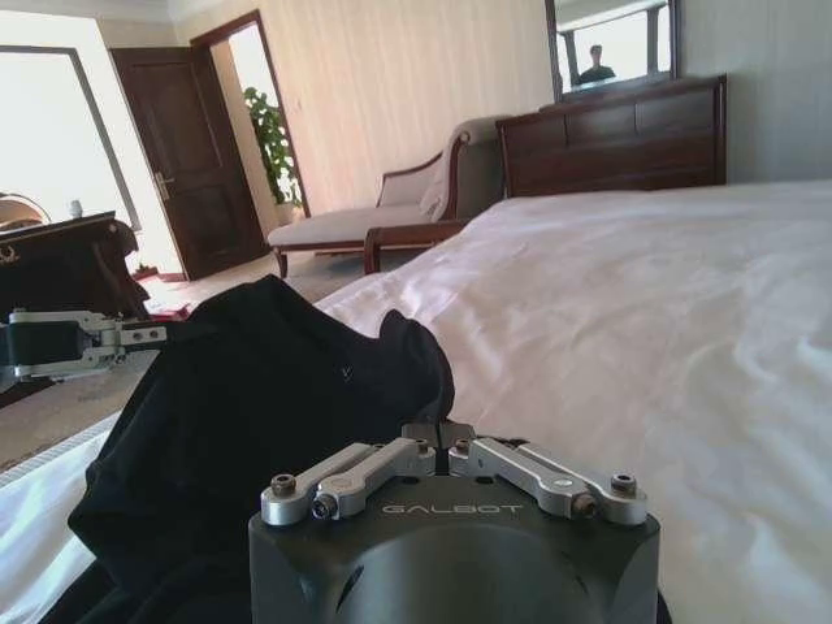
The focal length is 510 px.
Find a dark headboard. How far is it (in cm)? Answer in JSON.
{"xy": [651, 137], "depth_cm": 256.6}
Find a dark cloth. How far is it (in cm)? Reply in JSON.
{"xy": [602, 72], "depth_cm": 297.1}
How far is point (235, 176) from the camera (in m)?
5.01
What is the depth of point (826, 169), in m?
2.63
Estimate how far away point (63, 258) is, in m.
2.88
